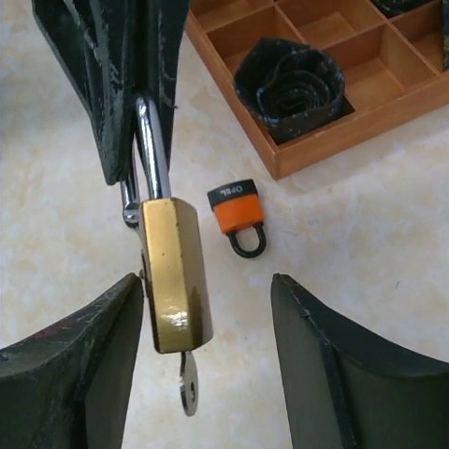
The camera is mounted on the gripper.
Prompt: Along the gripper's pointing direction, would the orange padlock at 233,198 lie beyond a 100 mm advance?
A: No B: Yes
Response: B: Yes

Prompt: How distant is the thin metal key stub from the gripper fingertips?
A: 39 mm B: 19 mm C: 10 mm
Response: A: 39 mm

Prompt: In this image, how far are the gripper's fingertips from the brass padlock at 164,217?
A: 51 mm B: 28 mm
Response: A: 51 mm

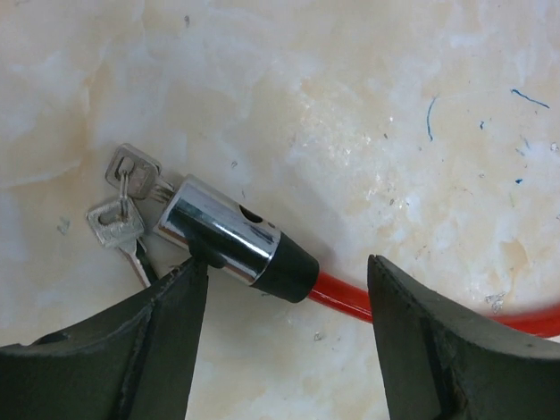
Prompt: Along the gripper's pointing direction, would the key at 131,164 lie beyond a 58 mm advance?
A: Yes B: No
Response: B: No

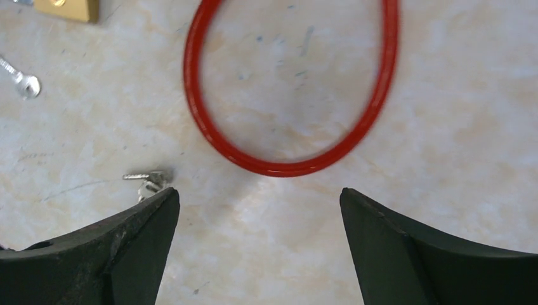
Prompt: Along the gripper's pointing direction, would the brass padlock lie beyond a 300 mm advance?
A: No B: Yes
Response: A: No

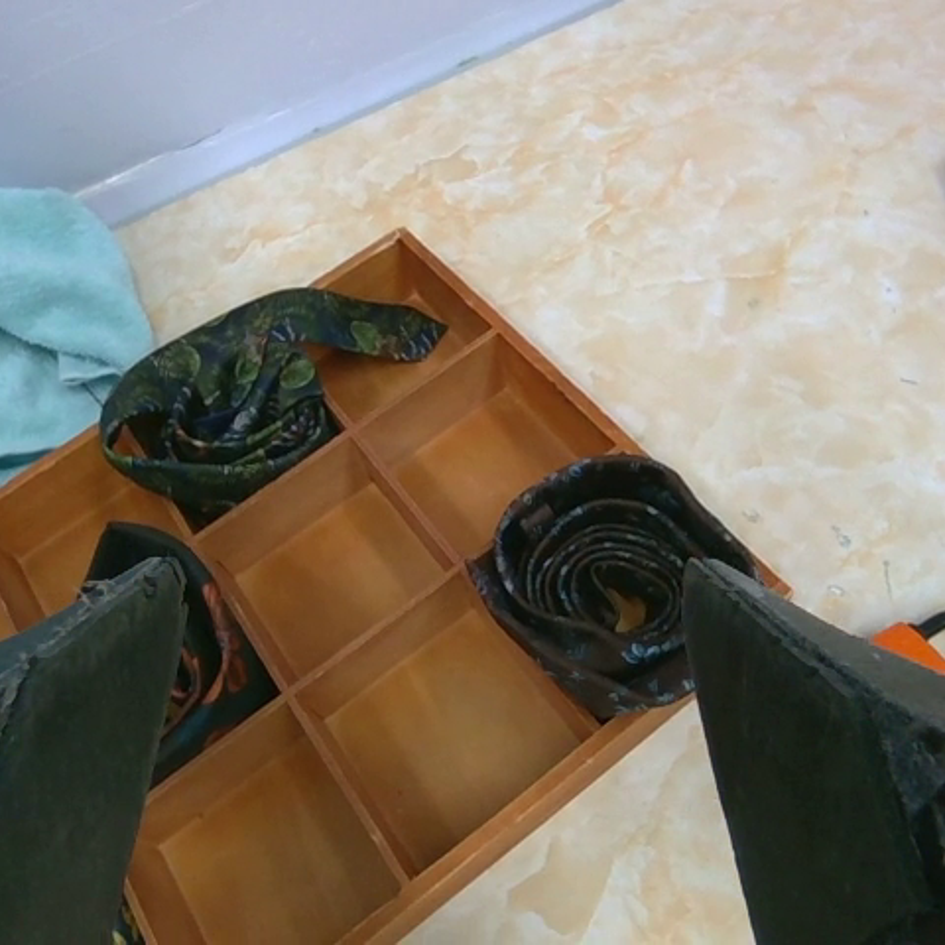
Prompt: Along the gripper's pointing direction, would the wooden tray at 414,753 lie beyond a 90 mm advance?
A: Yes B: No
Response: B: No

